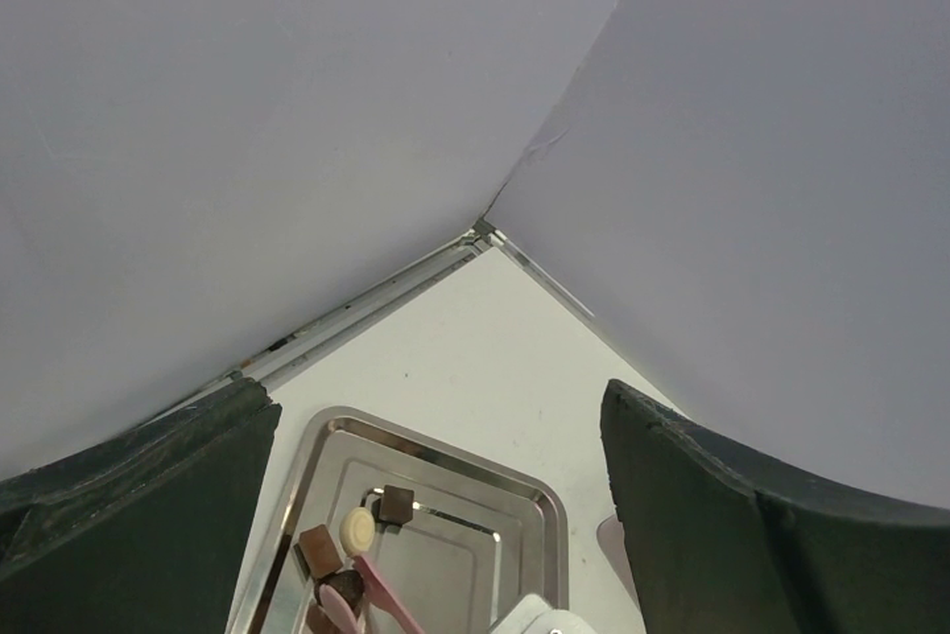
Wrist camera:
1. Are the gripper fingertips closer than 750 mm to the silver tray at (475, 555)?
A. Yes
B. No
A
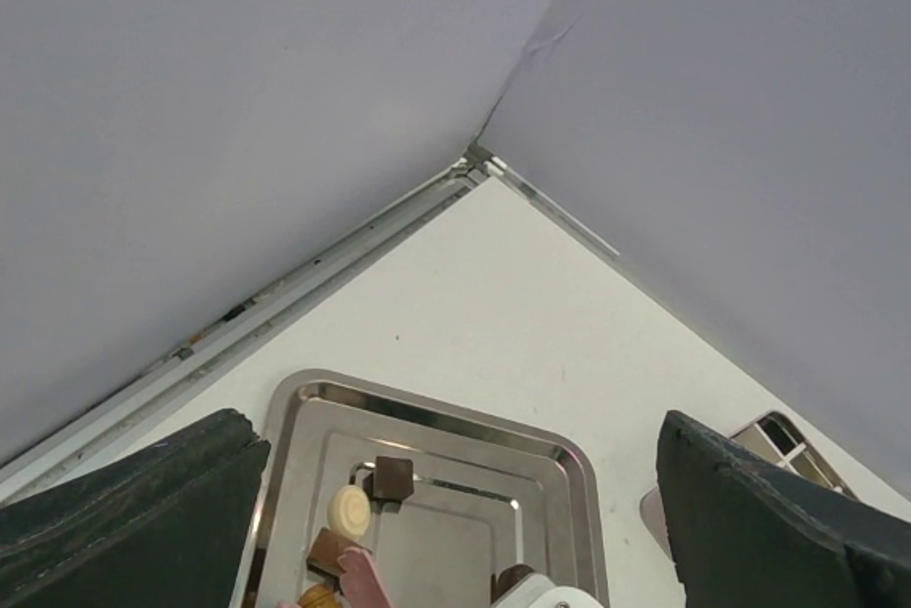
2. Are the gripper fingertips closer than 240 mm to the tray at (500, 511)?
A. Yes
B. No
B
